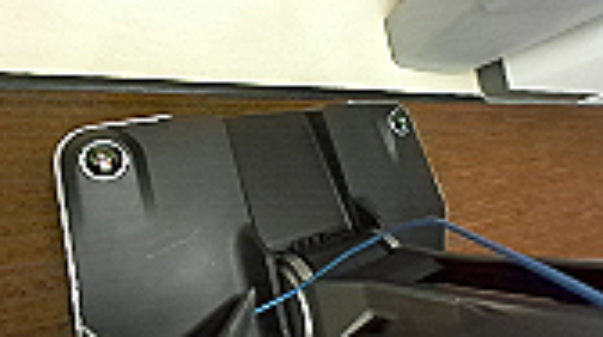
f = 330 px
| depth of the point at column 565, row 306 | 20 cm |
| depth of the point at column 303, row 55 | 93 cm |
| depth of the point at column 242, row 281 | 45 cm |
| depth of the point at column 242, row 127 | 57 cm |
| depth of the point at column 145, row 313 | 41 cm |
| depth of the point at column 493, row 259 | 32 cm |
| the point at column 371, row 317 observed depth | 33 cm |
